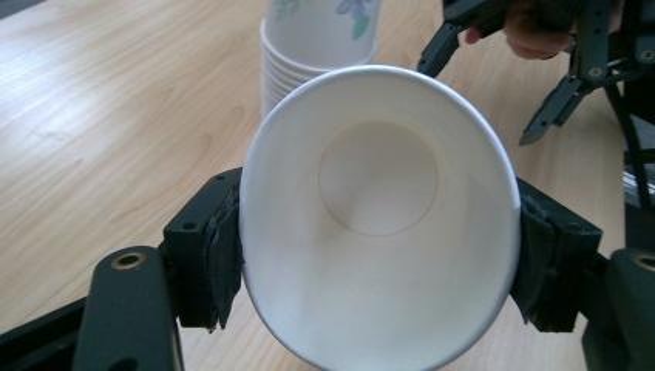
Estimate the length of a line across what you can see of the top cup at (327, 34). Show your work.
True size ≈ 6.2 cm
Endpoints: (266, 34), (374, 34)
Size in the image = 374 - 266 = 108 px
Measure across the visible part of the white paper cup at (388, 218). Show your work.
True size ≈ 6.8 cm
Endpoints: (240, 218), (518, 218)
Size in the image = 518 - 240 = 278 px
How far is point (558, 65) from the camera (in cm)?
42.6
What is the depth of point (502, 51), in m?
0.42
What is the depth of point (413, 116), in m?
0.09
